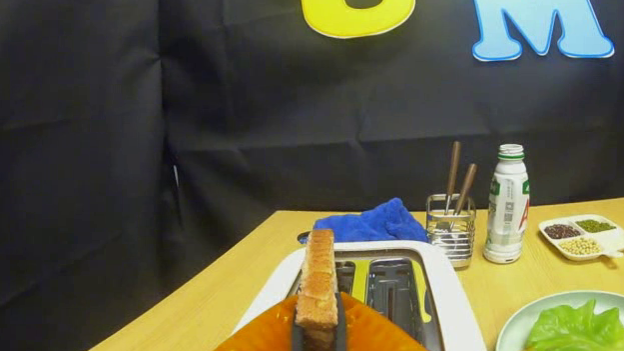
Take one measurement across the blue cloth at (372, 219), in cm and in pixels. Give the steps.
Actual size ≈ 16.1 cm
Edge pixels: (315, 221), (415, 219)
Size in pixels = √((415 - 315)² + (221 - 219)²) = 100 px
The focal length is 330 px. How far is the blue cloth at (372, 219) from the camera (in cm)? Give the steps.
Distance from the camera = focal length · actual size / size in pixels = 330 · 16.1 / 100 = 53.1 cm
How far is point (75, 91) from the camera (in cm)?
58.3
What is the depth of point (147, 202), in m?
0.811
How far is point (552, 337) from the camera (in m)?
0.220
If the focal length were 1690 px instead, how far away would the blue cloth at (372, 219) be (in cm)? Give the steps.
Distance from the camera = focal length · actual size / size in pixels = 1690 · 16.1 / 100 = 272.1 cm
